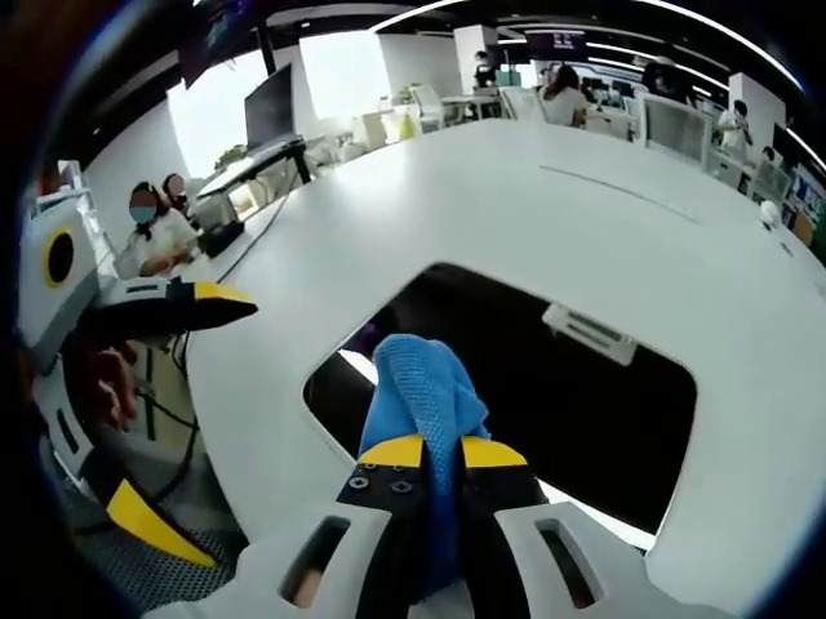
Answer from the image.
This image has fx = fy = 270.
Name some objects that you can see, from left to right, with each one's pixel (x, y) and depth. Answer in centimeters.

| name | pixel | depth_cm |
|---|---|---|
| green potted plant | [236, 152] | 166.9 |
| white office chair | [434, 115] | 279.5 |
| white office chair | [522, 103] | 141.5 |

